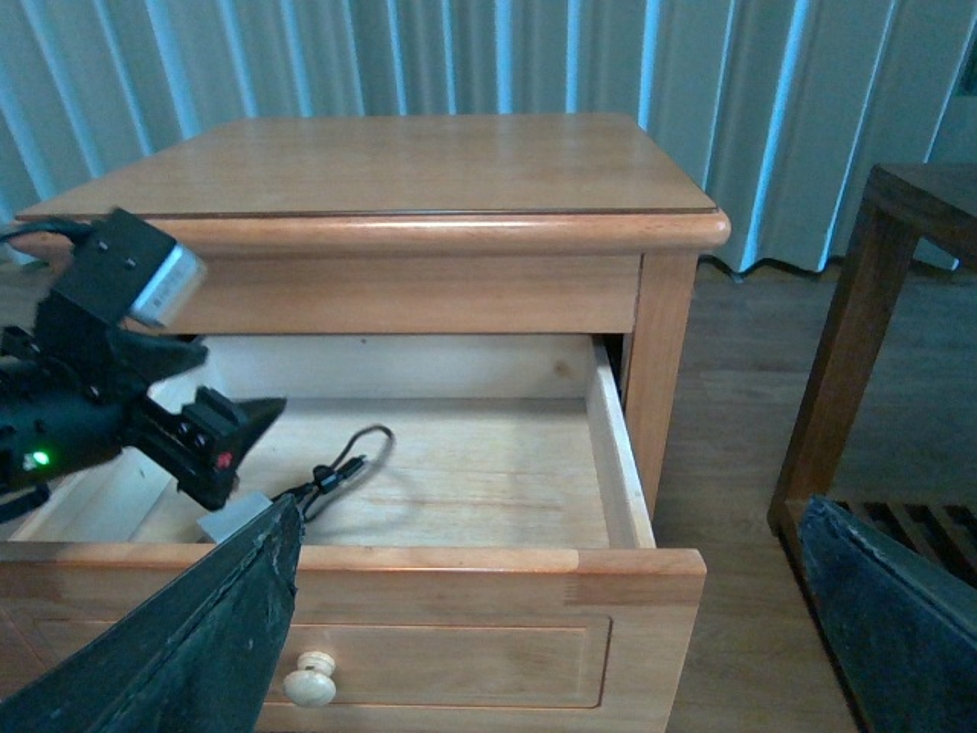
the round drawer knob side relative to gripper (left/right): left
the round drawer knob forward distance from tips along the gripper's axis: 3.8 in
